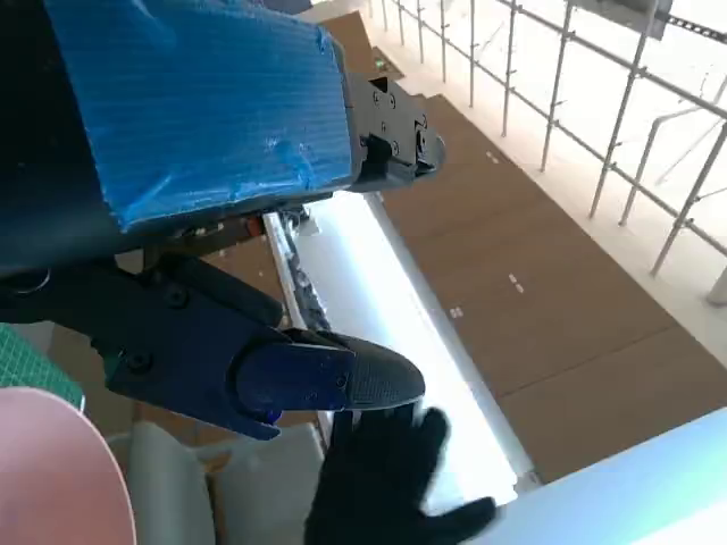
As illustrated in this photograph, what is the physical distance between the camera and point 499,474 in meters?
1.959

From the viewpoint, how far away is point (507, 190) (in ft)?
9.265

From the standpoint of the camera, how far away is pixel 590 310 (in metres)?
2.214

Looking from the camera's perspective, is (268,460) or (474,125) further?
(474,125)

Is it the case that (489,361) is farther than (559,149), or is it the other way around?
(559,149)

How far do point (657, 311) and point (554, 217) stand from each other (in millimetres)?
764

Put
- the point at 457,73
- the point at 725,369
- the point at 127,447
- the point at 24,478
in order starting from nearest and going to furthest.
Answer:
the point at 24,478 → the point at 127,447 → the point at 725,369 → the point at 457,73

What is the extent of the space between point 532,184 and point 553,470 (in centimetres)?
173.3

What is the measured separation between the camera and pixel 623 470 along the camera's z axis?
89.9cm

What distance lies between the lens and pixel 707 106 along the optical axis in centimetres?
227.5

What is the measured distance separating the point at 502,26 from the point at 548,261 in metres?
2.249

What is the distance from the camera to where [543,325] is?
221.0cm

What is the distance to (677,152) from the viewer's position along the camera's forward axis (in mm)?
2558

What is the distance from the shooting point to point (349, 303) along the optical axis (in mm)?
2694

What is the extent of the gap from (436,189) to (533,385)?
1.437 metres

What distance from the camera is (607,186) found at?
2.859m

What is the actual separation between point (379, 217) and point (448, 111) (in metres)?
1.178

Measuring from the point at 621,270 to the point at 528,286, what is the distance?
1.592 feet

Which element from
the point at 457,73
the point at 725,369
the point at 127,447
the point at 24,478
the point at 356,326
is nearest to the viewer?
the point at 24,478

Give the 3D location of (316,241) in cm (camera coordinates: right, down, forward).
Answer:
(-31.3, -23.4, 306.2)

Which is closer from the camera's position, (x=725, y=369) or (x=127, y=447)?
(x=127, y=447)

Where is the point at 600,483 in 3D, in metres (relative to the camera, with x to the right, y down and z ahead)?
(0.483, 0.422, 0.895)

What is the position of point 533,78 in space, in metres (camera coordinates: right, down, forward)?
(1.307, -1.502, 3.378)
